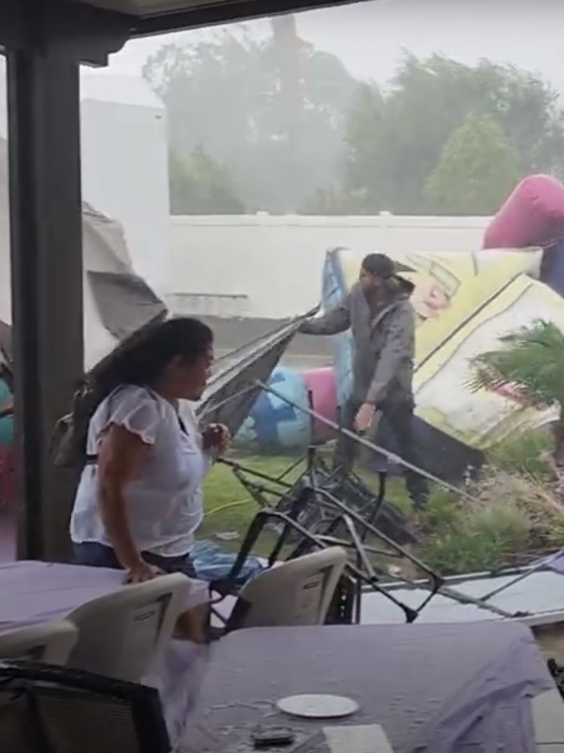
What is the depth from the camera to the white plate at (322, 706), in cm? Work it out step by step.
Edge pixels: (275, 706), (359, 706)
Physical span across the line of sight ≈ 13.2 cm
Apparent span = 359 - 275 = 84 px
Focal length ≈ 1240 px
Depth = focal length * physical span / apparent span = 1240 * 13.2 / 84 = 194.9 cm
